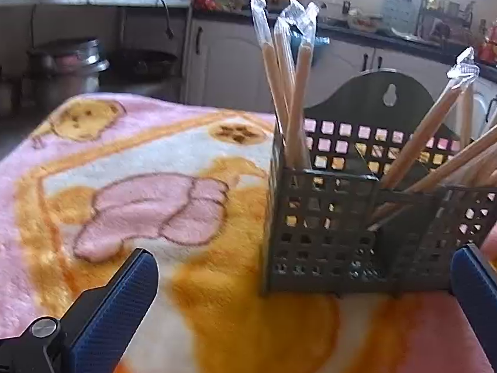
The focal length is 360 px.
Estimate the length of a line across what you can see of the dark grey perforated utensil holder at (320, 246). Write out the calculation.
Real size ≈ 17.7 cm
Opposite edges: (384, 292), (391, 70)
Apparent size = √((391 - 384)² + (292 - 70)²) = 222 px
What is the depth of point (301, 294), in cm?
25.7
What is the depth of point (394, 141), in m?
0.295
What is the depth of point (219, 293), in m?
0.243
